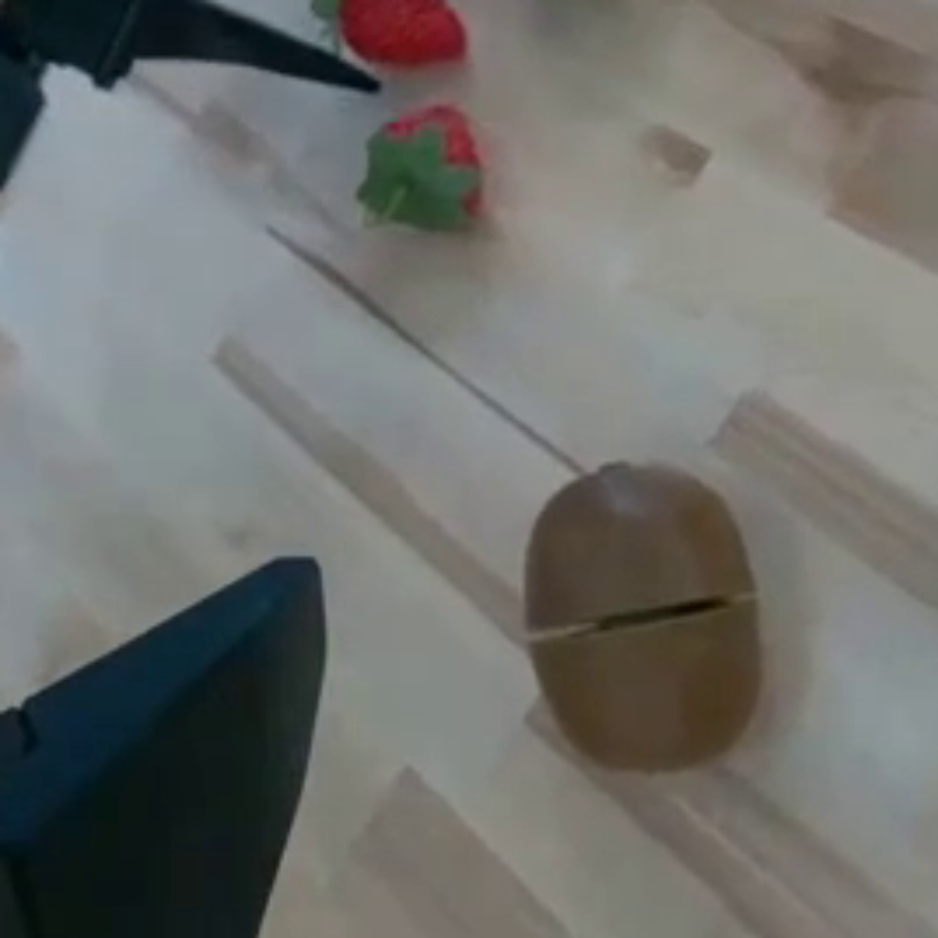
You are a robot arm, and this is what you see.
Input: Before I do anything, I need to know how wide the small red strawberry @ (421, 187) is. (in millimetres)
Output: 30mm
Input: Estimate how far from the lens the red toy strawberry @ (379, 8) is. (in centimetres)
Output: 31.6cm
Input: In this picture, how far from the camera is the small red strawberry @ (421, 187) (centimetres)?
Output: 29.9cm
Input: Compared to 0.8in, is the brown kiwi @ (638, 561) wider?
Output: yes
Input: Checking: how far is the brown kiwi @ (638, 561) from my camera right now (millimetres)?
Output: 232mm
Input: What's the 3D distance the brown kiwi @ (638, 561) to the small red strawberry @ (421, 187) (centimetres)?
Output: 12.4cm
